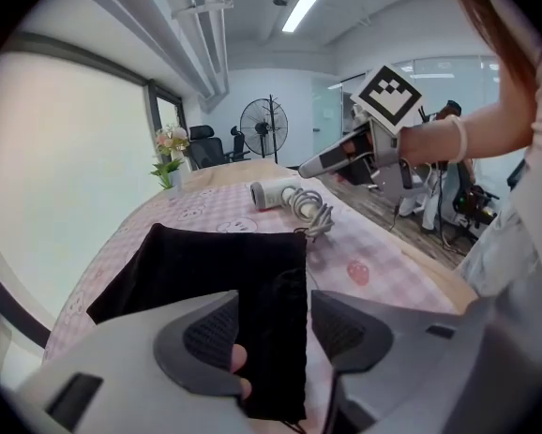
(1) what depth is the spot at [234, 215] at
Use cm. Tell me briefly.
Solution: It's about 35.0 cm away.
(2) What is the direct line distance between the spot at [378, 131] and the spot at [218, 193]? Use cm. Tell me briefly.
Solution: I get 49.6 cm.
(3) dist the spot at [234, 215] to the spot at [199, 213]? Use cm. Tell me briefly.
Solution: Estimated: 11.9 cm.
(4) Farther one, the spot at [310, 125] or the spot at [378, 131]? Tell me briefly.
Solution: The spot at [310, 125] is the more distant one.
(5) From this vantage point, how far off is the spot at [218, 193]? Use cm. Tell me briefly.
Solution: Maybe 50.6 cm.
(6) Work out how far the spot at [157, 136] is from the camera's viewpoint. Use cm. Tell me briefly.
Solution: Approximately 52.8 cm.
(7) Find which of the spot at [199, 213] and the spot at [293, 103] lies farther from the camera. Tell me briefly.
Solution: the spot at [293, 103]
